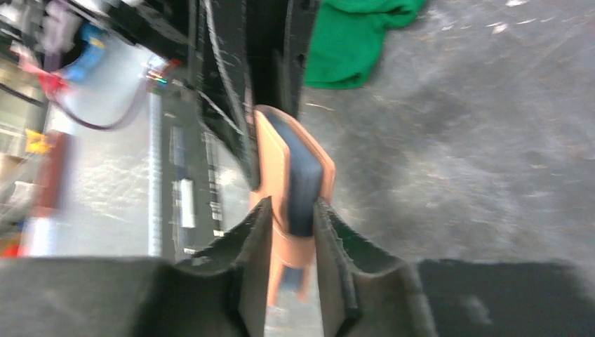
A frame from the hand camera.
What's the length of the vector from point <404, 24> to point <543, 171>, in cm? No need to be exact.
They're about 18 centimeters apart.
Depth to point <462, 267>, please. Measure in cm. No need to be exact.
It's about 3 centimeters away.
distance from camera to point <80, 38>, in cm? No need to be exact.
76 centimeters from the camera.
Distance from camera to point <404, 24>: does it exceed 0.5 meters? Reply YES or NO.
NO.
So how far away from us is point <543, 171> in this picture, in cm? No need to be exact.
21 centimeters from the camera.
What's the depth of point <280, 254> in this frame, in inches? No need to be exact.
About 6 inches.
